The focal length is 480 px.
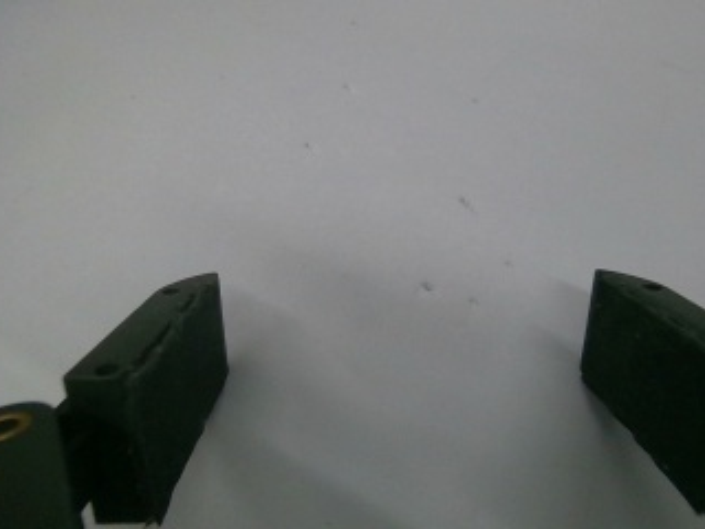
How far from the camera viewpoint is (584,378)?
4.15 inches

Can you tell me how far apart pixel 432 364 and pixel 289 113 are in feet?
0.296

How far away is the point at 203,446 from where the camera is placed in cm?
9.7

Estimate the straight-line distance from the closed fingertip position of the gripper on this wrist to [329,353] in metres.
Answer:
0.023

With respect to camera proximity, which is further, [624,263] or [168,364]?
[624,263]

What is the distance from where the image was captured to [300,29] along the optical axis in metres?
0.172

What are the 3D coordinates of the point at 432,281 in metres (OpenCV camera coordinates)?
(0.021, 0.004, 0.123)

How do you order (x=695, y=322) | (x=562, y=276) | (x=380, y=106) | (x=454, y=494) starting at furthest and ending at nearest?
(x=380, y=106) → (x=562, y=276) → (x=454, y=494) → (x=695, y=322)

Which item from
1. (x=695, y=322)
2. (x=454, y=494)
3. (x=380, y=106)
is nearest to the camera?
(x=695, y=322)

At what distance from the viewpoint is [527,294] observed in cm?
12.1

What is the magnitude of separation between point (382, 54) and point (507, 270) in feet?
0.297

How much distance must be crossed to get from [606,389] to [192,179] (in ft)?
0.382

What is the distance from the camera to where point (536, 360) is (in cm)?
11.3

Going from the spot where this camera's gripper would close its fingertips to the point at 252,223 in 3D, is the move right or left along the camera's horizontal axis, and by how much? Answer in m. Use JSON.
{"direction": "left", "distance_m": 0.039}

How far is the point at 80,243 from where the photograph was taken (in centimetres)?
12.9

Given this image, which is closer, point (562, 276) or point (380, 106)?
point (562, 276)

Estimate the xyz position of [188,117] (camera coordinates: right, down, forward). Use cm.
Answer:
(-5.1, -4.6, 15.1)

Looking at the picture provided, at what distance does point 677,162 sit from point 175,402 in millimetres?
152

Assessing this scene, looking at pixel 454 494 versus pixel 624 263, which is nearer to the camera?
pixel 454 494

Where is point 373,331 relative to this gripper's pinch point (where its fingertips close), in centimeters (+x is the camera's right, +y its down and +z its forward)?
(-0.7, 1.0, 0.4)

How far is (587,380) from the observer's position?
0.098m

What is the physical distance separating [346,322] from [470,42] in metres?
0.114

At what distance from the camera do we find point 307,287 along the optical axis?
12.2cm

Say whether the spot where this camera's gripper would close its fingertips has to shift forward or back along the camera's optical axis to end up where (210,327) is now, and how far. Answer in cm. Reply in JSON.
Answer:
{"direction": "back", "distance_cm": 2.5}

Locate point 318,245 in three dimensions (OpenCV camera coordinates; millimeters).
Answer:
(-9, -5, 128)

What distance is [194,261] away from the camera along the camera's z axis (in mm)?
126
